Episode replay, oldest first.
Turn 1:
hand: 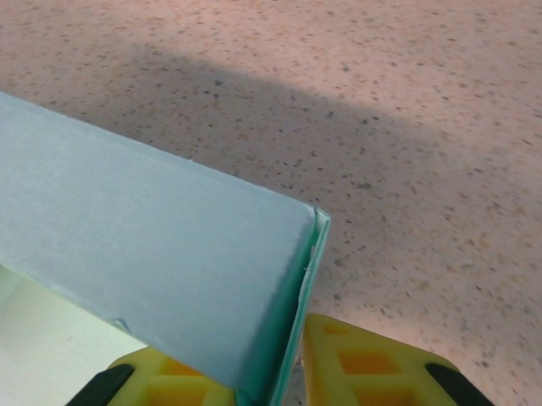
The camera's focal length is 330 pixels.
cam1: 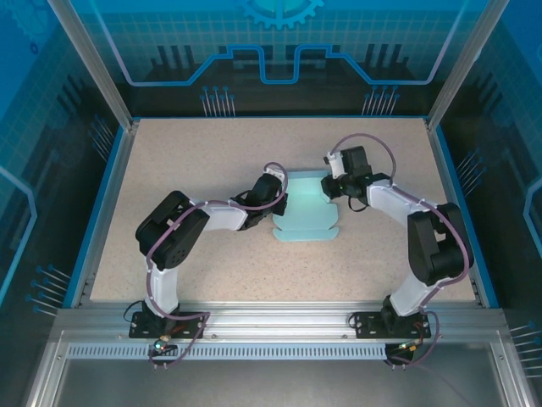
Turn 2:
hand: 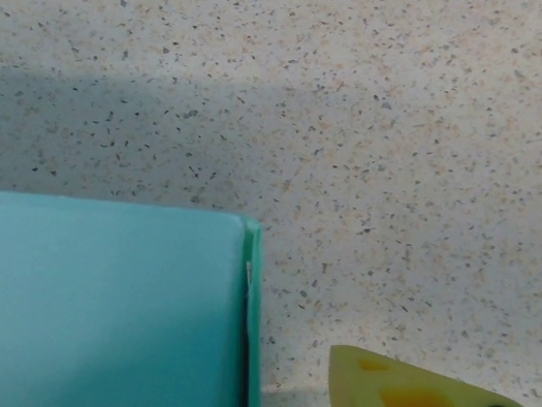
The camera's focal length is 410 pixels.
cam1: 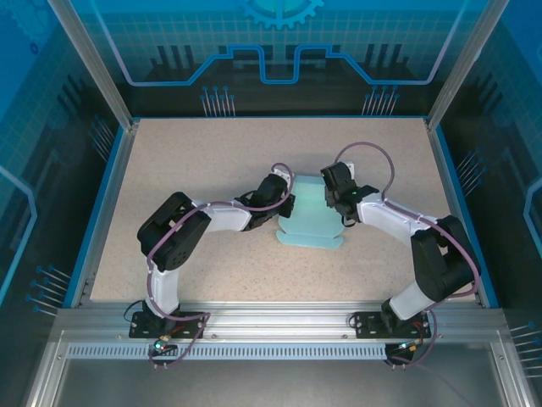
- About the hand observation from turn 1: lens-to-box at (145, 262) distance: 3 inches
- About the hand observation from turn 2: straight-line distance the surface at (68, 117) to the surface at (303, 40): 5 inches
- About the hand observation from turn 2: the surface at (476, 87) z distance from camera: 9 inches
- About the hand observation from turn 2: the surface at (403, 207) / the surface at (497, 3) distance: 6 inches
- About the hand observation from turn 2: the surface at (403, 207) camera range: 8 inches
